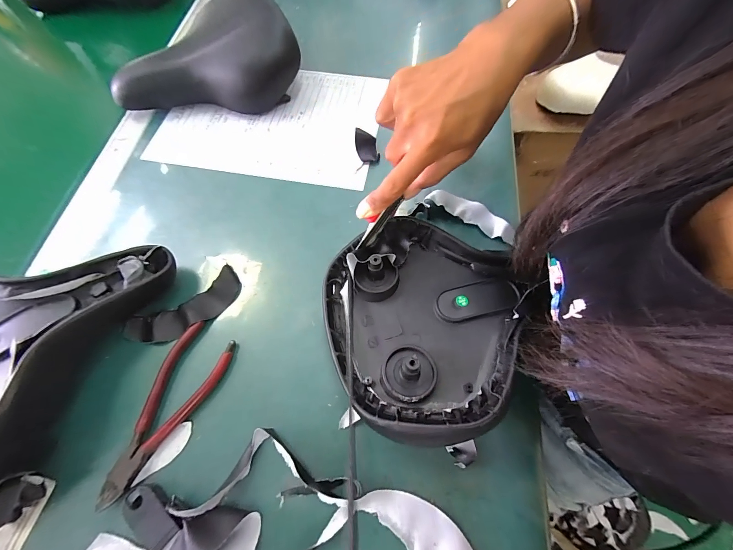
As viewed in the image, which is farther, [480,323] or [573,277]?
[480,323]

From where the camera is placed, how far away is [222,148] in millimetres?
420

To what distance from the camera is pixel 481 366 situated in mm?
238

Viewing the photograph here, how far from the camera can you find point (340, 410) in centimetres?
28.3

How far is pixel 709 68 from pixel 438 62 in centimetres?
14.3

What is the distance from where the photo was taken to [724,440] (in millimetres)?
117

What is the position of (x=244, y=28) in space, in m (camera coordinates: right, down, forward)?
(-0.160, -0.322, 0.411)

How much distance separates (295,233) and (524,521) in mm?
332

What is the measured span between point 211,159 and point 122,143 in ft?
0.442

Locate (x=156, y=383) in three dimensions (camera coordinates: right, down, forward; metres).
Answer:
(-0.192, 0.099, 0.289)

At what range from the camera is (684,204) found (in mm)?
145

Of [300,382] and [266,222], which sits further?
[266,222]

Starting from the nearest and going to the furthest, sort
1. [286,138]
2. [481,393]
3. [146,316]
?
[481,393], [146,316], [286,138]

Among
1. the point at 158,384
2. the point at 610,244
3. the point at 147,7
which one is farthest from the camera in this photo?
the point at 147,7

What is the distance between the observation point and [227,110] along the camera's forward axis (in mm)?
442

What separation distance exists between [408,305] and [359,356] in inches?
2.38

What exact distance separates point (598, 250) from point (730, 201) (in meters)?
0.057

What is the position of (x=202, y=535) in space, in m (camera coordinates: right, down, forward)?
(-0.118, 0.188, 0.227)

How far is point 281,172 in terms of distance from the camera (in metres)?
0.400

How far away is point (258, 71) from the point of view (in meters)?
0.422

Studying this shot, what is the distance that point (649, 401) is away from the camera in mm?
138

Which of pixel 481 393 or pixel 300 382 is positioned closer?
pixel 481 393

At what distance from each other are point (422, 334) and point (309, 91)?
399 mm
